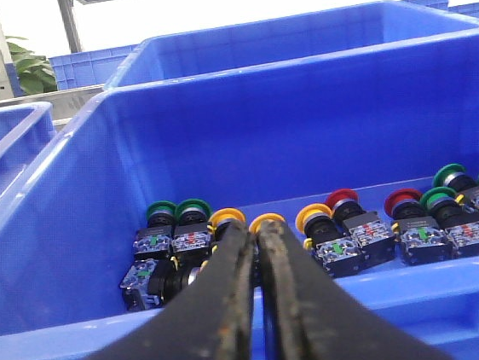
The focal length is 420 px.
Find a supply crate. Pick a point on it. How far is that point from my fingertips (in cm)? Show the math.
Where the fingertips would meet: at (253, 275), depth ≈ 11.6 cm
Supply crate: at (188, 54), depth ≈ 70.2 cm
Forward = object depth - fingertip depth = 70.2 - 11.6 = 58.6 cm
Right of the fingertips ≈ -11.0 cm
Down from the fingertips ≈ -20.2 cm
Total distance = √(forward² + right² + down²) = √(58.6² + (-11.0)² + (-20.2)²) = 63.0 cm
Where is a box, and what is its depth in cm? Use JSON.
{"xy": [18, 130], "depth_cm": 35.0}
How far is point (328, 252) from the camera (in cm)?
36.0
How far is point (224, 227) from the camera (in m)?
0.398
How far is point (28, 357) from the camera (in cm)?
14.5
